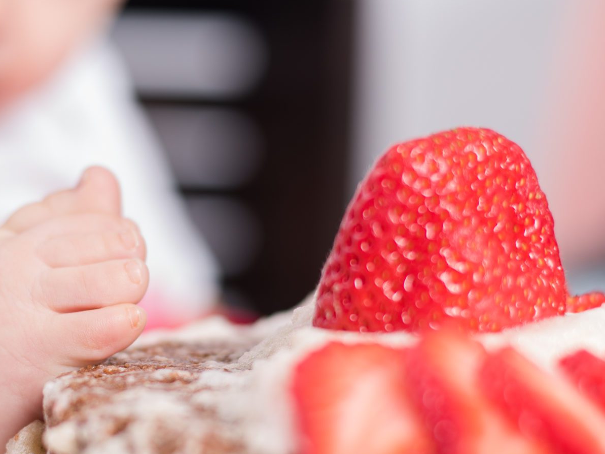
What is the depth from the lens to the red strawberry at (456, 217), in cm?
37.4
